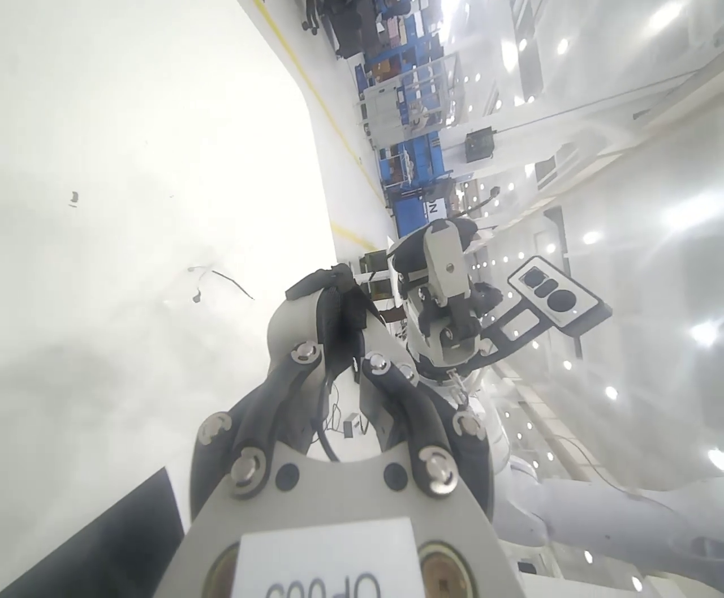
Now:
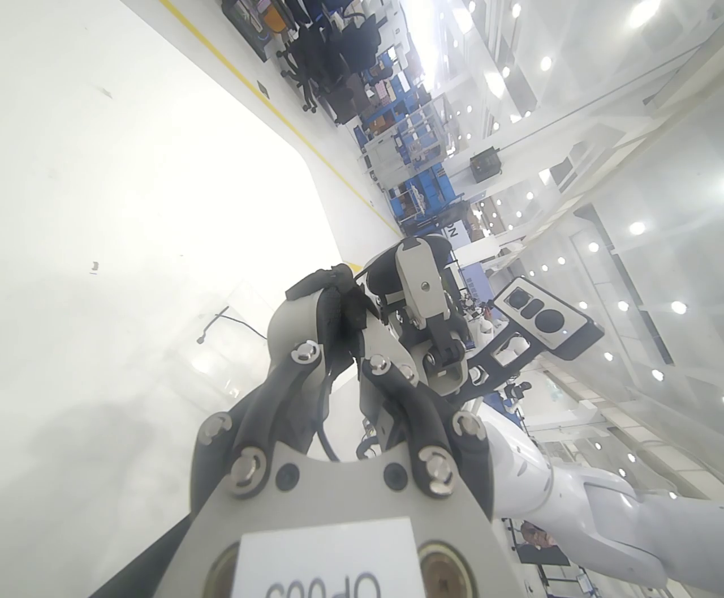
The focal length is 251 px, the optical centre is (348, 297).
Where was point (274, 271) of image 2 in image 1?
[263, 227]
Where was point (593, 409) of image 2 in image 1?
[511, 386]
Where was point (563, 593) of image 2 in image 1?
hidden
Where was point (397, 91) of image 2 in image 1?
[409, 34]
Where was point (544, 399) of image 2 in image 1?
hidden
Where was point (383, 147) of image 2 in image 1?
[383, 98]
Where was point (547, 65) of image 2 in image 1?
[563, 49]
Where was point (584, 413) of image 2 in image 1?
[503, 388]
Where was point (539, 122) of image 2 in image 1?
[538, 112]
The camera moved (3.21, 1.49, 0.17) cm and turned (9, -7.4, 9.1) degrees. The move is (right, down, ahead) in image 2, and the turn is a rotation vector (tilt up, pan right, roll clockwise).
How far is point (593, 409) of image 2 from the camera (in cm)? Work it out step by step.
In image 1: (511, 386)
Lens distortion: small
With the camera's turn undone = (511, 386) rotated by (-9, 7.4, -9.1) degrees = (594, 410)
Disparity in x = 594 - 593 = 1 px, too small to triangulate
Depth by eye ≈ 533.6 cm
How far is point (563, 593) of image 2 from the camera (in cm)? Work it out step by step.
In image 1: hidden, so can't triangulate
Depth by eye ≈ 368.6 cm
